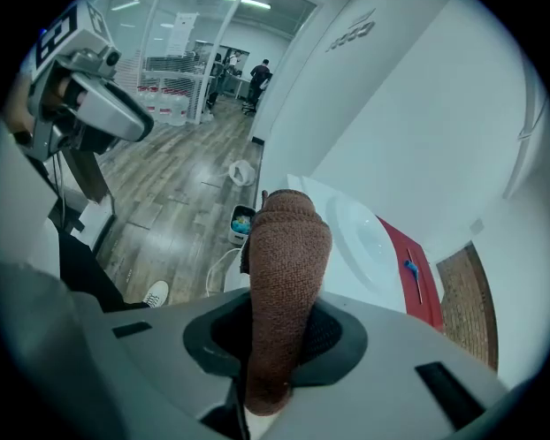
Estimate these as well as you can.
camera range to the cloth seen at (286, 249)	7.3 centimeters.
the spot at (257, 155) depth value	185.9 centimeters.
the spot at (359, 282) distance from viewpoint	14.1 centimeters.
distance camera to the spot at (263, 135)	195.3 centimeters.
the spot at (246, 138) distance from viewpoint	205.0 centimeters.
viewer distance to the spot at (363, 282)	14.0 centimeters.
